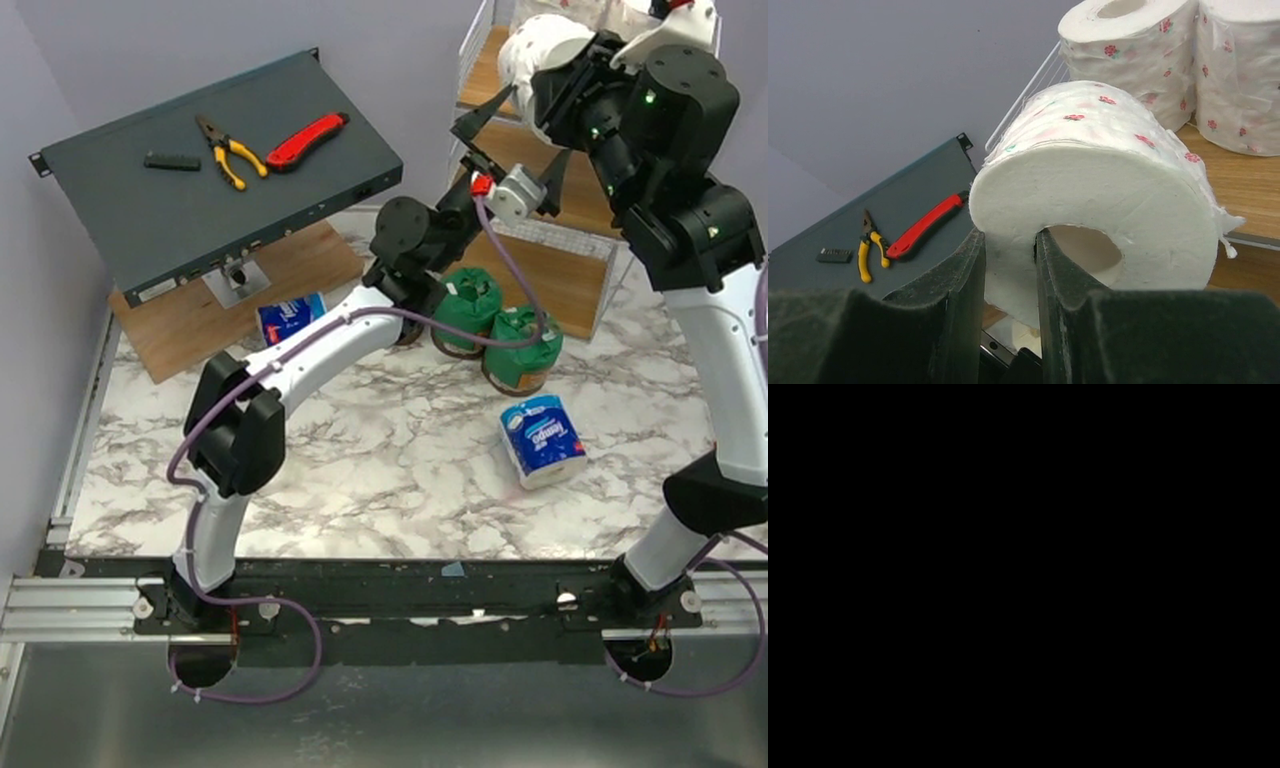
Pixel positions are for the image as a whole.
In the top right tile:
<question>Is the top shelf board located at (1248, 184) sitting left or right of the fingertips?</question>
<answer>Right.</answer>
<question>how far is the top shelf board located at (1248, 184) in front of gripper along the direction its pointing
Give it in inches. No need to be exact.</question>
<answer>3 inches.</answer>
